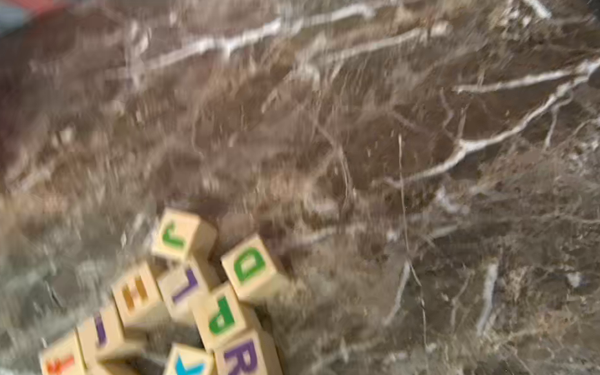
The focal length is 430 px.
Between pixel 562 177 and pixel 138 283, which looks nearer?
pixel 562 177

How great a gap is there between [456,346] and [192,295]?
170 mm

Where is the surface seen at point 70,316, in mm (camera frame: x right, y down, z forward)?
(-176, 92, 349)

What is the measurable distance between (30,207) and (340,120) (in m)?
0.285

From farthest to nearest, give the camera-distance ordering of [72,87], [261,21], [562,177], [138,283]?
[72,87] > [261,21] > [138,283] > [562,177]

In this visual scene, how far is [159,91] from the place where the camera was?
0.411 m

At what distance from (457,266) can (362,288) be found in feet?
0.208

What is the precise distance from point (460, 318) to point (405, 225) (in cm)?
6.6

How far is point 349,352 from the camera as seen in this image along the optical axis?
0.913ft

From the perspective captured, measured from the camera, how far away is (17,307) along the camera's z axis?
36.7 cm

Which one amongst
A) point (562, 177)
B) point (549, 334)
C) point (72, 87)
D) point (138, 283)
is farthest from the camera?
point (72, 87)

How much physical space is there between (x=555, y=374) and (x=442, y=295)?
73 millimetres

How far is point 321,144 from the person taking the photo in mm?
341

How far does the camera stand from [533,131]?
0.295 m

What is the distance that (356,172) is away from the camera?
323mm

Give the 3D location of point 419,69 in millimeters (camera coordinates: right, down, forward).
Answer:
(96, -88, 340)

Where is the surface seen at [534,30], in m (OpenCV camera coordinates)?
(0.182, -0.114, 0.323)

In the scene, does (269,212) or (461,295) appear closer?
(461,295)

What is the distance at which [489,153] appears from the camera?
0.980 ft

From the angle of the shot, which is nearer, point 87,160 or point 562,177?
point 562,177

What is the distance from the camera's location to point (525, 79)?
310 mm

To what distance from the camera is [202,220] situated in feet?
1.137

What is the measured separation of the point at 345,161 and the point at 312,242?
0.062m
